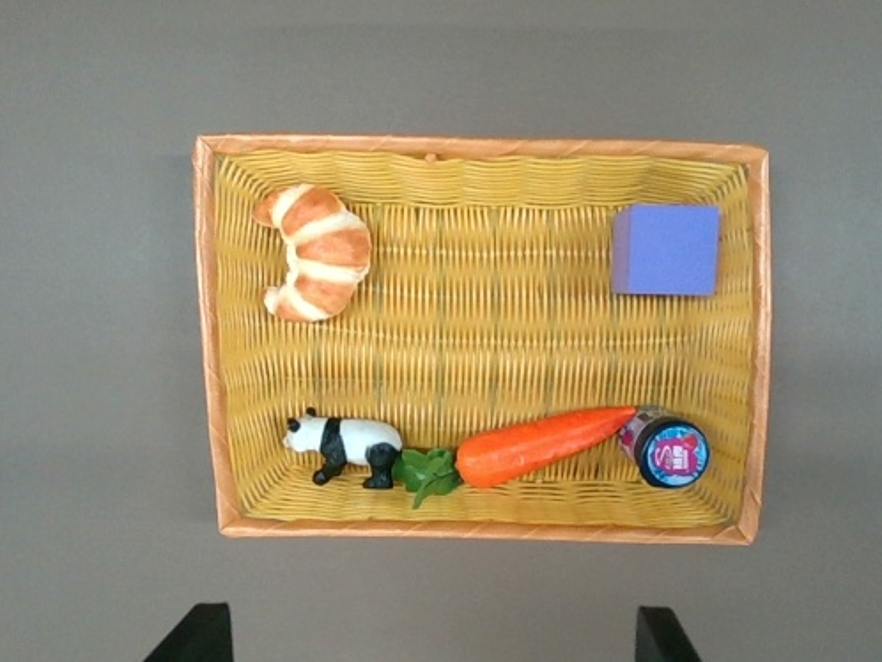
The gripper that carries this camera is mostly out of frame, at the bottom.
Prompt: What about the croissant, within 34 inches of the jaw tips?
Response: yes

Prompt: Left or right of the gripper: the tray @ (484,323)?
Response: right

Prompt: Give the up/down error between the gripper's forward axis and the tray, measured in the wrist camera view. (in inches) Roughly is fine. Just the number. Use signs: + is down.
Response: -3

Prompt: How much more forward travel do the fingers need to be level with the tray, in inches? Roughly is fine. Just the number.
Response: 15

